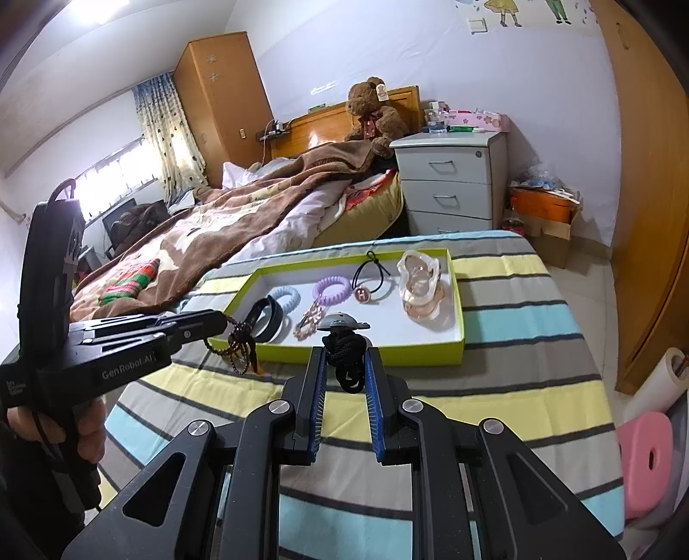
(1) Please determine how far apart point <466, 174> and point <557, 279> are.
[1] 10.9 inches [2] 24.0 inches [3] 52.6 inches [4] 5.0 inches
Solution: 2
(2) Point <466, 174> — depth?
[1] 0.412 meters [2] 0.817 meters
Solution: 2
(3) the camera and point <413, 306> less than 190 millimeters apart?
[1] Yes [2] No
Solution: 2
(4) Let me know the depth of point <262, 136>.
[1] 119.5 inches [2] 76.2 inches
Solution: 2
